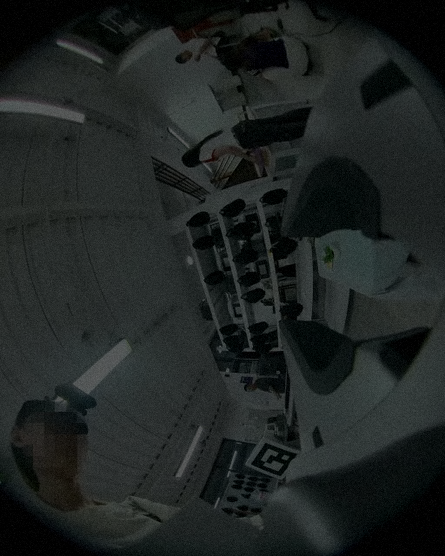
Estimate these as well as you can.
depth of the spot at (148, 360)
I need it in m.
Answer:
1.72
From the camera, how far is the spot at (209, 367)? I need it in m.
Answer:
3.15
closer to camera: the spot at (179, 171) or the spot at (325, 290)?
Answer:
spot at (325, 290)
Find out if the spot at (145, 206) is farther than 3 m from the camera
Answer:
no
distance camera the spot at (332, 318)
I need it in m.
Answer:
1.54
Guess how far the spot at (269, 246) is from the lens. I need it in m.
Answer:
1.27
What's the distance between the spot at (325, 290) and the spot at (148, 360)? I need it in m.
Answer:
3.02
